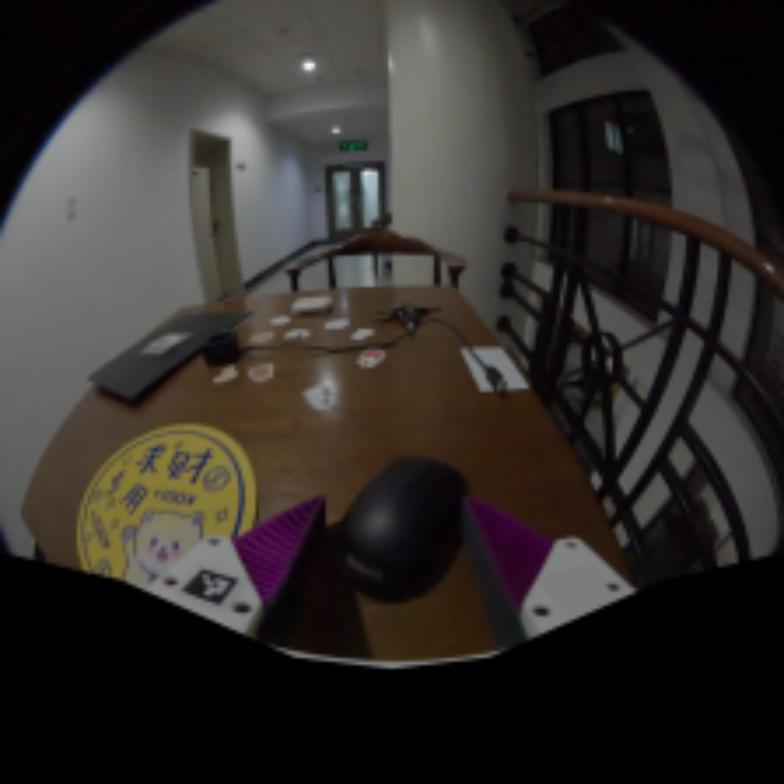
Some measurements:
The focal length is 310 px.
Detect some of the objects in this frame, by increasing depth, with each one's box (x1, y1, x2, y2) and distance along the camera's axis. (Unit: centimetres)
1. small sticker: [304, 385, 336, 410], 31.8 cm
2. black cable: [420, 318, 508, 392], 32.7 cm
3. white paper card: [462, 346, 528, 392], 38.0 cm
4. small sticker: [357, 350, 385, 368], 38.5 cm
5. black laptop: [88, 312, 252, 402], 40.8 cm
6. white paper card: [140, 332, 192, 357], 43.5 cm
7. wooden chair: [287, 228, 466, 290], 124.4 cm

